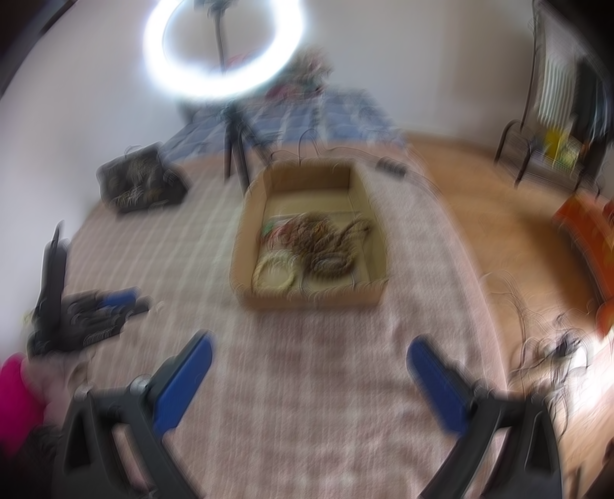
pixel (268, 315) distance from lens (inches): 11.2
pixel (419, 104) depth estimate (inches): 50.2
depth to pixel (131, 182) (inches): 16.1
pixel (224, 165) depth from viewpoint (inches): 21.6
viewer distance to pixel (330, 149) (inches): 21.9
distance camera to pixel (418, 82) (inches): 44.9
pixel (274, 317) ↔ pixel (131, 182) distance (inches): 18.6
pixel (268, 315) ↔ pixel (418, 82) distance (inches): 70.6
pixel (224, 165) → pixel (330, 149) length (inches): 11.0
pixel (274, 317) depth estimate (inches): 11.1
